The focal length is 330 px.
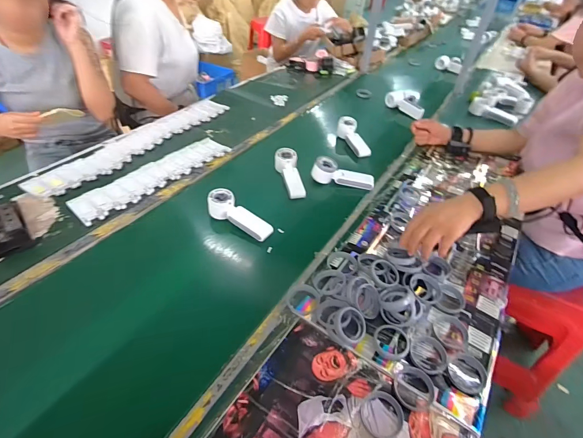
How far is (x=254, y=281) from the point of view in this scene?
78.0 cm

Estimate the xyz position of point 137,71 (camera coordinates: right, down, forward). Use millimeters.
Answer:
(-519, -500, 1099)

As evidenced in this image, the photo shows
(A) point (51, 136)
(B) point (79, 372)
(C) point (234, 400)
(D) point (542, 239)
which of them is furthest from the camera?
(A) point (51, 136)

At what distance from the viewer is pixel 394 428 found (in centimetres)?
45.2

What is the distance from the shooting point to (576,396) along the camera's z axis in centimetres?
115.6

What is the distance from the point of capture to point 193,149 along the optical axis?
37.51 inches

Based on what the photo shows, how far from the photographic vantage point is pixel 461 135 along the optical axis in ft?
3.34

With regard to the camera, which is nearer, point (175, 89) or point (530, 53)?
point (175, 89)

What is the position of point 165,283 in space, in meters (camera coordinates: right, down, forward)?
(-0.258, 0.131, 0.663)

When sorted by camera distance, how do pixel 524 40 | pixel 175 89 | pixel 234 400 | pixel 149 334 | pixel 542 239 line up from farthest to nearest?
pixel 524 40, pixel 175 89, pixel 542 239, pixel 149 334, pixel 234 400

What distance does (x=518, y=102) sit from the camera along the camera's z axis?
1.26 m

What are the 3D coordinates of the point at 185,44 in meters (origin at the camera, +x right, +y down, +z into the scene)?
(-0.412, -0.676, 1.260)

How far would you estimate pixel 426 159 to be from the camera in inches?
38.33

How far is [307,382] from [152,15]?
1211 millimetres

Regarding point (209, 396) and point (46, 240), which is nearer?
point (209, 396)

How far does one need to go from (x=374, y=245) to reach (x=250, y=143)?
52.6cm

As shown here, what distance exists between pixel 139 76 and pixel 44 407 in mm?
1016

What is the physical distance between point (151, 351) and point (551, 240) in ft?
3.13

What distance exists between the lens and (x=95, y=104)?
3.369ft

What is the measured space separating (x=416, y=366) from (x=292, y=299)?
22.7 centimetres

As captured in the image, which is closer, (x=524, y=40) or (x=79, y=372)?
(x=79, y=372)

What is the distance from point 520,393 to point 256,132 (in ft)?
4.10

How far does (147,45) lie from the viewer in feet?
3.52
